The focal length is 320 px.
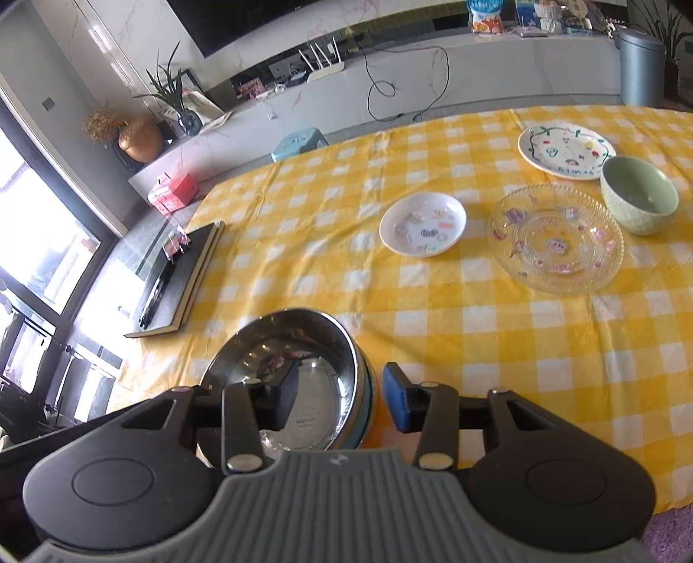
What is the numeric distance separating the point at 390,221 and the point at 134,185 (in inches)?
92.05

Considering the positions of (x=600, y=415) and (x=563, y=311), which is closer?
(x=600, y=415)

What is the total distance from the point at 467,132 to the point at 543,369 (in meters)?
0.373

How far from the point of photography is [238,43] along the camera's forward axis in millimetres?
1311

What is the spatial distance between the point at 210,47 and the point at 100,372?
6.556ft

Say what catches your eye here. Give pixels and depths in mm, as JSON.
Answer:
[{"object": "small white dish", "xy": [422, 224], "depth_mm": 345}]

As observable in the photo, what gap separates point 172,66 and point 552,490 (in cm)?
217.7

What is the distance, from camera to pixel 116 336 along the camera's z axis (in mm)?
1507

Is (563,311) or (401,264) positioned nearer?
(563,311)

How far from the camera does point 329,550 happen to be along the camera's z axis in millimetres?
35

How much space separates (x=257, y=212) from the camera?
1.669 ft

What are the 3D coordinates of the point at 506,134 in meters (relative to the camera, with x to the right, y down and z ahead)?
(0.241, -0.229, 0.390)

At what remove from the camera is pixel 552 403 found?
7.65 inches

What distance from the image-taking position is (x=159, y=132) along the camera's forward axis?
5.768 ft

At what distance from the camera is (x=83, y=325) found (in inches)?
65.23

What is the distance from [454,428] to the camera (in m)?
0.069

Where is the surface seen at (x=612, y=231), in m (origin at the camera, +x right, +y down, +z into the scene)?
(0.267, -0.059, 0.233)

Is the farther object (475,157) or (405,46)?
(405,46)
